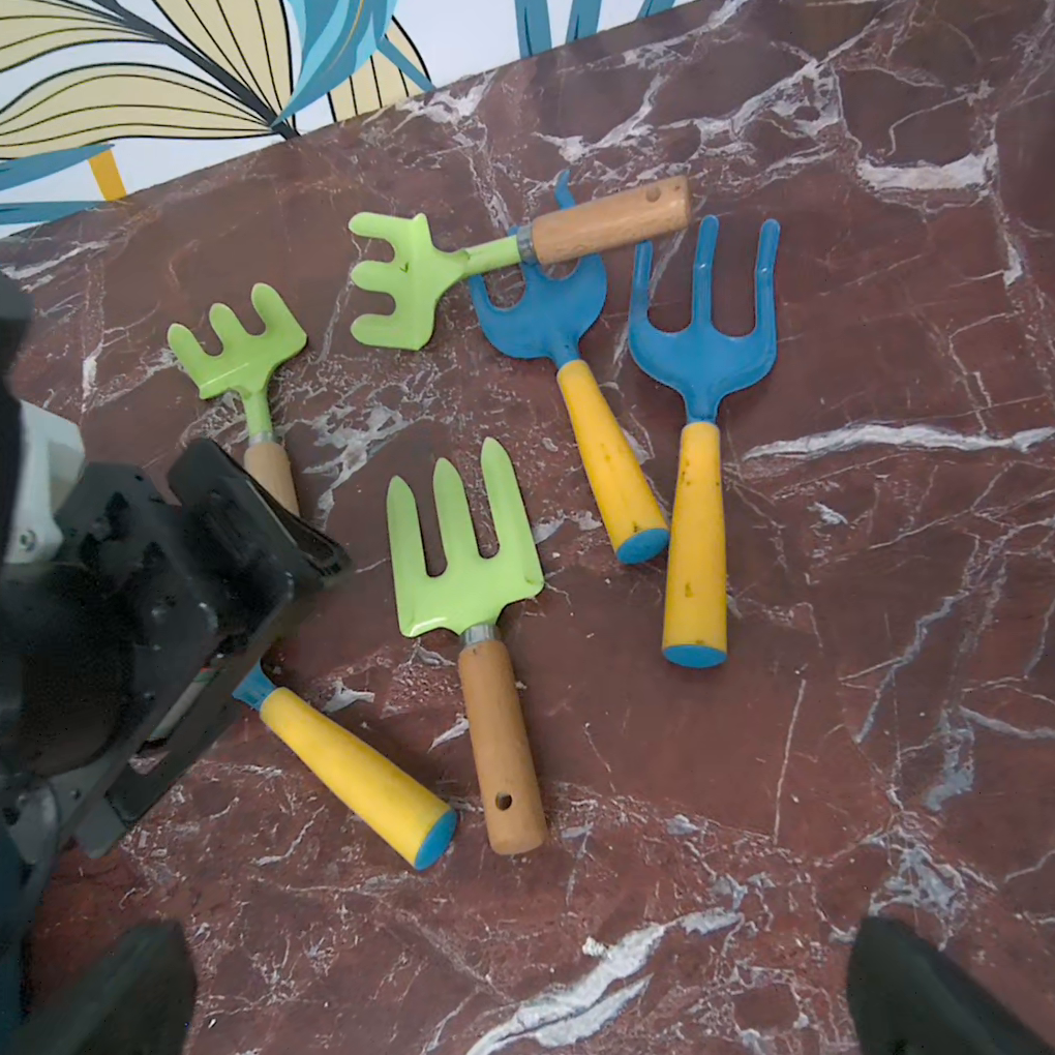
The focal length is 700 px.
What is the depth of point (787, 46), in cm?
42.6
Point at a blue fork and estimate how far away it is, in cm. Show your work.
Location: (700, 362)
Endpoints: (694, 667), (705, 217)
Size in the image = sqrt((705 - 694)^2 + (667 - 217)^2) = 450 px
Physical size ≈ 21.5 cm
Distance from the camera = focal length * physical size / size in the image = 700 * 21.5 / 450 = 33.4 cm
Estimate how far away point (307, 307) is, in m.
0.440
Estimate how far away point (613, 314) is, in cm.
38.1
